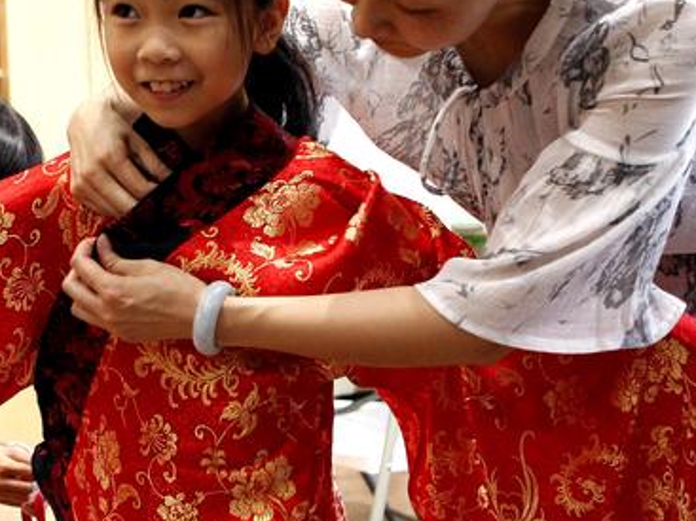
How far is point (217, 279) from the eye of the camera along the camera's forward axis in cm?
109

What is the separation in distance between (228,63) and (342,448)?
206 cm

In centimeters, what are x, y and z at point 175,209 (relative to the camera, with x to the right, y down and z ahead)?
(-15, -4, 110)

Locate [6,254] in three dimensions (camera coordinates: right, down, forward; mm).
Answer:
(-317, -5, 1153)

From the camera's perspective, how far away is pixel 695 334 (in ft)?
3.70

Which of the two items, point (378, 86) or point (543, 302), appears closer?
point (543, 302)

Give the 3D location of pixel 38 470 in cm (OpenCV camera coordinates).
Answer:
(-29, 20, 117)

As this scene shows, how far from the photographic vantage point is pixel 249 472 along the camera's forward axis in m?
1.07

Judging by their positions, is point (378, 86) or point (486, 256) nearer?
point (486, 256)

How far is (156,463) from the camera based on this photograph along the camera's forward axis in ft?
3.52

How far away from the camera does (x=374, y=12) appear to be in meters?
0.98

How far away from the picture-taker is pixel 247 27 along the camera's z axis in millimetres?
1069

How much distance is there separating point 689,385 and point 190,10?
53cm

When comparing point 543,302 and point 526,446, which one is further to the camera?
point 526,446

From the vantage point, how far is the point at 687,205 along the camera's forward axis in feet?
3.99

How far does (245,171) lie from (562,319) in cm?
30

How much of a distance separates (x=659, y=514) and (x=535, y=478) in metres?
0.11

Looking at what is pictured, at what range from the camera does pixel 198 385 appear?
42.0 inches

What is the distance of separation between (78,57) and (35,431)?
141 cm

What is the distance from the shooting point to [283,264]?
3.58 feet

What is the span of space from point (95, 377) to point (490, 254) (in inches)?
14.7
